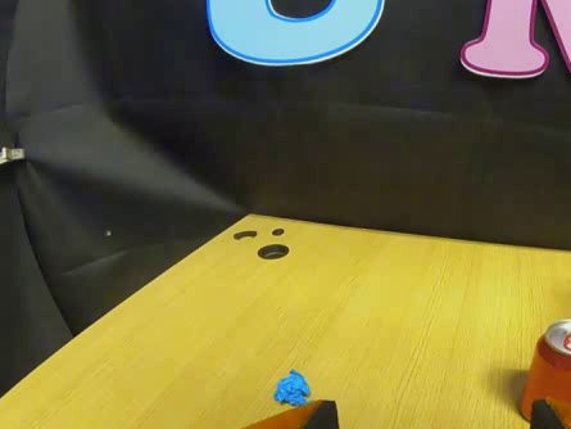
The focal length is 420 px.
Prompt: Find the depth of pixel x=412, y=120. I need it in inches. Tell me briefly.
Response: Roughly 22.1 inches.

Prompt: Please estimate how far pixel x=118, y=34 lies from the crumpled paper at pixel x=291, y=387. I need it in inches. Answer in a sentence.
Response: That's roughly 30.2 inches.

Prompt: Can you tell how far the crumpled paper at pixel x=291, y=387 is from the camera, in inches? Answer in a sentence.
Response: Its depth is about 15.6 inches.

